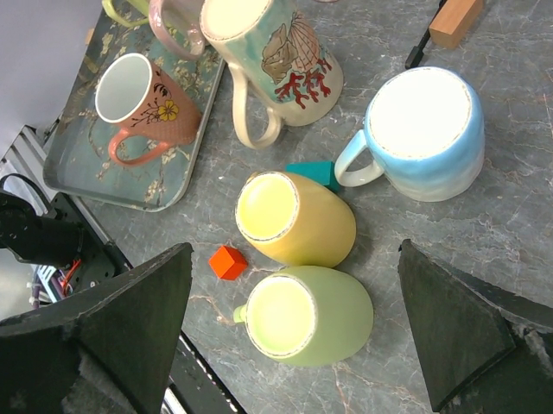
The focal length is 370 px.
Suppose a sound pulse were emitted from the camera. Which would it hit sooner, the blue-grey mug seen at 421,134 or the small wooden block seen at 228,263? the blue-grey mug
Which side edge of the image, right or left, would the blue-grey mug seen at 421,134 reach if pushed sideways along the longest route out? left
A person stands opposite the camera, facing it. Is 'reach right from the blue-grey mug seen at 421,134' the right advice for getting the yellow mug seen at 294,217? yes
Suppose a depth-based mist overlay is applied to the picture. Which of the blue-grey mug seen at 421,134 or the small wooden block seen at 228,263 would be hidden less by the mist? the blue-grey mug
With y measured upward from the image's bottom edge, is the y of the yellow mug seen at 294,217 greater than the y of the blue-grey mug seen at 421,134? no
To nudge the small wooden block seen at 228,263 with the gripper, which way should the gripper head, right or left, from the camera's view? left
